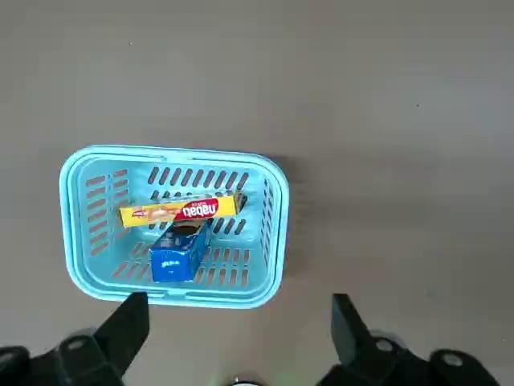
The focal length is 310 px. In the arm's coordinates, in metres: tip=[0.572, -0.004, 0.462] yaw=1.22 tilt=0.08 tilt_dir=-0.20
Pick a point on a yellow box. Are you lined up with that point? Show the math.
Yellow box: at (204, 205)
Where the gripper would land: (255, 174)
Gap right in the picture ≈ -0.083 m
Gap up in the picture ≈ -0.038 m
Picture right, in the arm's axes = (cos(yaw), sin(yaw)) = (cos(1.22), sin(1.22)) = (0.344, 0.939)
Picture up, in the arm's axes = (-sin(yaw), cos(yaw)) = (-0.939, 0.344)
Move = gap right * picture right + gap up * picture up = -0.083 * (0.344, 0.939) + (-0.038) * (-0.939, 0.344) = (0.007, -0.091) m
Target = tip + move = (0.572, -0.004) + (0.007, -0.091) = (0.579, -0.095) m
Distance to move = sqrt(0.007^2 + (-0.091)^2) = 0.091 m
Lined up (within 0.02 m)? 0.091 >= 0.02, so no
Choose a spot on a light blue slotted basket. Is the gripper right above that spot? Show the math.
Light blue slotted basket: at (102, 178)
Where the gripper would land: (255, 174)
Gap right in the picture ≈ -0.247 m
Gap up in the picture ≈ 0.009 m
Picture right, in the arm's axes = (cos(yaw), sin(yaw)) = (cos(1.22), sin(1.22)) = (0.344, 0.939)
Picture up, in the arm's axes = (-sin(yaw), cos(yaw)) = (-0.939, 0.344)
Move = gap right * picture right + gap up * picture up = -0.247 * (0.344, 0.939) + 0.009 * (-0.939, 0.344) = (-0.093, -0.229) m
Target = tip + move = (0.572, -0.004) + (-0.093, -0.229) = (0.479, -0.233) m
Distance to move = sqrt((-0.093)^2 + (-0.229)^2) = 0.247 m
Lined up (within 0.02 m)? 0.247 >= 0.02, so no
